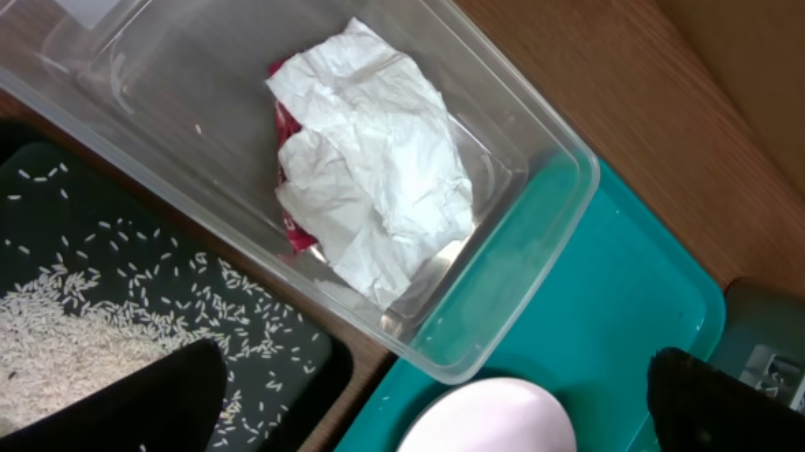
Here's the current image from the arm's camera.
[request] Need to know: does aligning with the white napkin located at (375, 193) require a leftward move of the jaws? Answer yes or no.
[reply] yes
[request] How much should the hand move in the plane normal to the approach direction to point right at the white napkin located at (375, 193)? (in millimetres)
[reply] 44 left, then 53 down
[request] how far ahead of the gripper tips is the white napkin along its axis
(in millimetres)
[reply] 207
